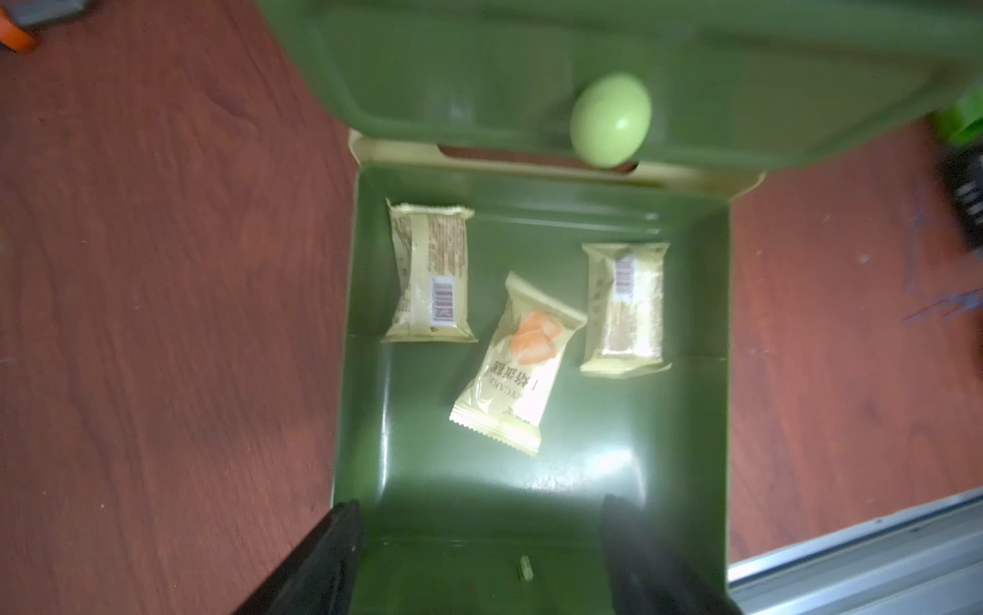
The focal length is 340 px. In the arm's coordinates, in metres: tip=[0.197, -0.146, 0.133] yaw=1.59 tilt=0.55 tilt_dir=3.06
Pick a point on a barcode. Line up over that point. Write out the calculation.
Barcode: pixel (442, 301)
Where the gripper would land: (474, 418)
Offset right in the image ≈ -0.019 m
Offset up in the image ≈ 0.064 m
Image right, in the arm's axes = (cos(yaw), sin(yaw)) = (cos(1.59), sin(1.59)) = (-0.019, 1.000)
Image up, in the arm's axes = (-sin(yaw), cos(yaw)) = (-1.000, -0.019)
Move = offset right × image right + offset up × image up = -0.019 × (-0.019, 1.000) + 0.064 × (-1.000, -0.019) = (-0.064, -0.020) m
Target = tip + move = (0.197, -0.146) + (-0.064, -0.020) = (0.133, -0.166) m
Length of the move = √((-0.064)² + (-0.020)²) = 0.067 m
Lined up before moving (within 0.02 m)? 0.067 ≥ 0.02, so no
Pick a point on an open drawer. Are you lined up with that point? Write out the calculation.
Open drawer: pixel (612, 457)
Where the gripper would land: (474, 418)
Offset right in the image ≈ 0.089 m
Offset up in the image ≈ -0.028 m
Image right, in the arm's axes = (cos(yaw), sin(yaw)) = (cos(1.59), sin(1.59)) = (-0.019, 1.000)
Image up, in the arm's axes = (-sin(yaw), cos(yaw)) = (-1.000, -0.019)
Move = offset right × image right + offset up × image up = 0.089 × (-0.019, 1.000) + (-0.028) × (-1.000, -0.019) = (0.026, 0.090) m
Target = tip + move = (0.197, -0.146) + (0.026, 0.090) = (0.223, -0.056) m
Length of the move = √(0.026² + 0.090²) = 0.094 m
Lined up (within 0.02 m)? 0.094 ≥ 0.02, so no
